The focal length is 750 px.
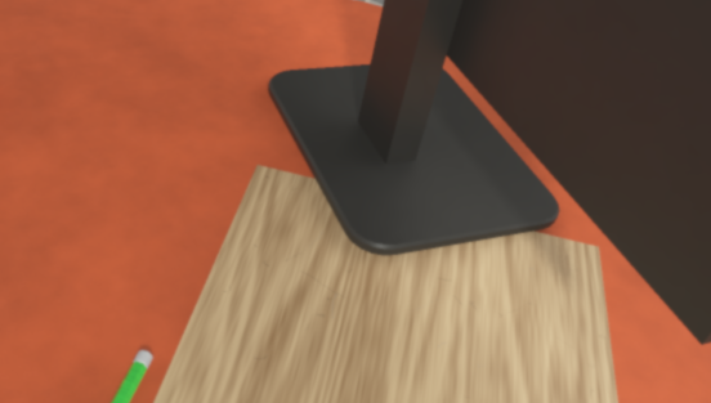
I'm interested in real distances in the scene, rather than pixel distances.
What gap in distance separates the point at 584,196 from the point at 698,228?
2.91 inches

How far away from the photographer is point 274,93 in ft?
1.991

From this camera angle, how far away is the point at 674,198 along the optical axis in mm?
353

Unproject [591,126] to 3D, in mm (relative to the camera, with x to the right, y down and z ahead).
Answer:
(122, -39, 396)

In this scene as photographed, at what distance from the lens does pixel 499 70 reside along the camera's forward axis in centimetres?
46.3

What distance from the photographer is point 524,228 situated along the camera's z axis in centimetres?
53.7

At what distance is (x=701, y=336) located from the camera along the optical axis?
34.8 centimetres

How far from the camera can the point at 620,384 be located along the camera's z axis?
453 millimetres

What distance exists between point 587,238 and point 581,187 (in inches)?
6.14

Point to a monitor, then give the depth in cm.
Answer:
[607,86], 38.3 cm

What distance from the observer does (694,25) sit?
332 millimetres

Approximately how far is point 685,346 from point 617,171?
17.0 cm

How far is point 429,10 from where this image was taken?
0.481 meters

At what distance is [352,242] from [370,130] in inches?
4.36

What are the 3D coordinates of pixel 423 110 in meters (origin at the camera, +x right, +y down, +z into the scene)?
(0.048, -0.065, 0.537)
